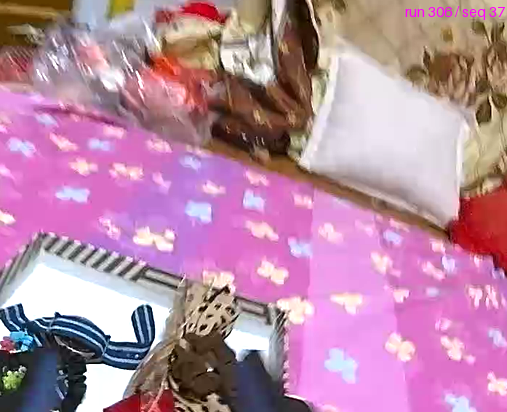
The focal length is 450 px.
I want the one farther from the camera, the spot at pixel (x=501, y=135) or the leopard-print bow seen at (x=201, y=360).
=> spot at pixel (x=501, y=135)
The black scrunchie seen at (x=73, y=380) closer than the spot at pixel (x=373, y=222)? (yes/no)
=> Yes.
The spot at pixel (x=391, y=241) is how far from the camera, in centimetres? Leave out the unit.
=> 69.1
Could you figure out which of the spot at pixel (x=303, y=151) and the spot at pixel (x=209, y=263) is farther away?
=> spot at pixel (x=303, y=151)
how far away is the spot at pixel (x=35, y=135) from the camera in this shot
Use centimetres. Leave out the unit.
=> 59.5
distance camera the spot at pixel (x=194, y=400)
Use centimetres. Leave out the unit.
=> 29.3
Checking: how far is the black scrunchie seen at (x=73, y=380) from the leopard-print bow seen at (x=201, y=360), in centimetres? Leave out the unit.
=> 9.2
